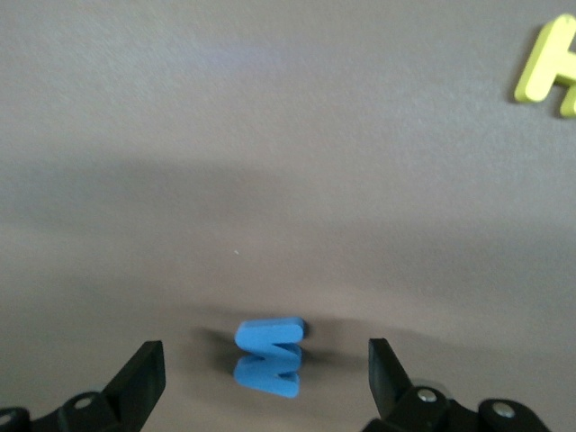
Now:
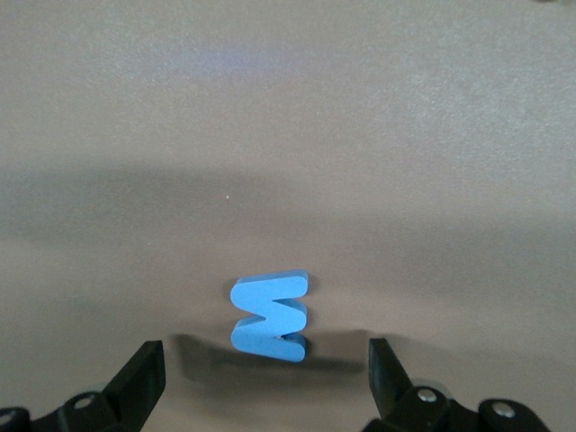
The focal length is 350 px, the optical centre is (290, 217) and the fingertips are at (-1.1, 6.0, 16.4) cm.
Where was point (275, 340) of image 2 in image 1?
[273, 377]
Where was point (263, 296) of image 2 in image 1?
[264, 339]
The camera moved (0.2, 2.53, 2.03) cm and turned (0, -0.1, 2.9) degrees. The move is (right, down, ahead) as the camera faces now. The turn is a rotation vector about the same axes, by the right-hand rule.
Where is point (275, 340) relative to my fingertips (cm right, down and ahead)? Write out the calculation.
Match in image 1: (273, 377)
Lens distortion: small
Corrected for the turn = (273, 377) rotated by (0, 0.1, -2.9) degrees = (282, 378)
Shift in y = 378 - 340 = 38 px
Pixels from centre = 378 - 217 = 161 px
Depth = (focal length × move down - pixels from centre × move ahead) / shift = (350 × 2.53 - 161 × 2.03) / 38 = (885.5 - 326.83) / 38 = 558.67 / 38 = 14.7 cm
Right of the camera = (x - centre x) × depth / focal length = (275 - 290) × 14.7 / 350 = -0.6 cm
Down from the camera = (y - centre y) × depth / focal length = (340 - 217) × 14.7 / 350 = 5.2 cm
Offset = (right, down, depth) - fingertips = (-0.6, 5.2, 14.7) - (-1.1, 6.0, 16.4) = (0.5, -0.8, -1.7) cm
Between the fingers? yes
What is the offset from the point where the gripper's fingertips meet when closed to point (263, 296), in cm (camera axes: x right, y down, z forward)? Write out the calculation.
Match in image 1: (264, 339)
Lens distortion: small
Corrected for the turn = (264, 339) rotated by (0, 0.1, -2.9) degrees = (271, 340)
Shift in y = 340 - 296 = 44 px
Pixels from centre = 340 - 217 = 123 px
Depth = (focal length × move down - pixels from centre × move ahead) / shift = (350 × 2.53 - 123 × 2.03) / 44 = (885.5 - 249.69) / 44 = 635.81 / 44 = 14.5 cm
Right of the camera = (x - centre x) × depth / focal length = (263 - 290) × 14.5 / 350 = -1.1 cm
Down from the camera = (y - centre y) × depth / focal length = (296 - 217) × 14.5 / 350 = 3.3 cm
Offset = (right, down, depth) - fingertips = (-1.1, 3.3, 14.5) - (-1.1, 6.0, 16.4) = (0.0, -2.7, -1.9) cm
Between the fingers? no
